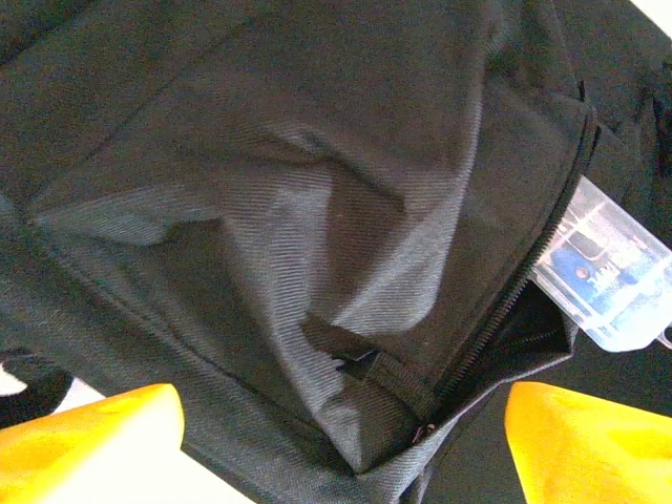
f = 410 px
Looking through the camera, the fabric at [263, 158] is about 13 cm away.
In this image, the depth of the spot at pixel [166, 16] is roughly 15 cm.
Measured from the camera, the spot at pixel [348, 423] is 15 cm away.
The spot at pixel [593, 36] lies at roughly 21 cm from the camera.
